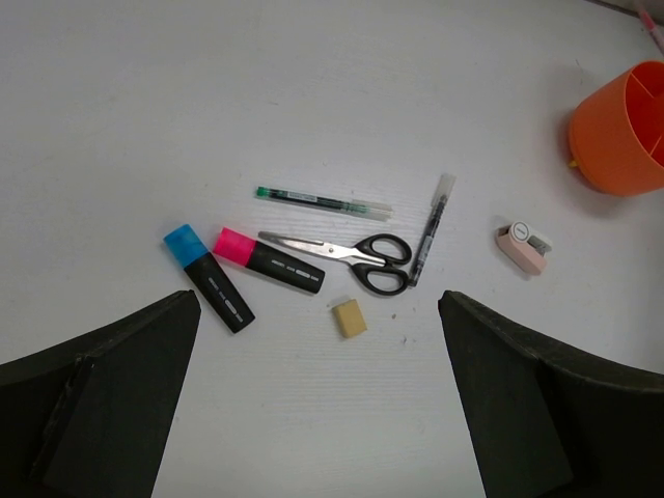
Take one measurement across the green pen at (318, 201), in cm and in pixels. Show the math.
Actual size: about 14.1 cm
Opposite edges: (257, 191), (392, 214)
Size in the image = sqrt((392 - 257)^2 + (214 - 191)^2) = 137 px
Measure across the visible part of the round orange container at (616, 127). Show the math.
Actual size: about 13.7 cm
Opposite edges: (616, 78), (616, 194)
Size in the image = 194 - 78 = 116 px
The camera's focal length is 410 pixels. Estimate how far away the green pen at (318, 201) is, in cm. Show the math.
Depth = focal length * actual size / size in the image = 410 * 14.1 / 137 = 42.2 cm
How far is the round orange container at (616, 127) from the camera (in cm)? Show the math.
Depth = focal length * actual size / size in the image = 410 * 13.7 / 116 = 48.4 cm
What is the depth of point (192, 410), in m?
0.34
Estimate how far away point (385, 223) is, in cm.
43.1
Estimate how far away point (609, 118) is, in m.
0.46
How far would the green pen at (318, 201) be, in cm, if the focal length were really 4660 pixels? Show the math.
Depth = focal length * actual size / size in the image = 4660 * 14.1 / 137 = 479.6 cm
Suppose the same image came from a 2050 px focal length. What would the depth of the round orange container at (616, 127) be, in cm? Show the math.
Depth = focal length * actual size / size in the image = 2050 * 13.7 / 116 = 242.1 cm
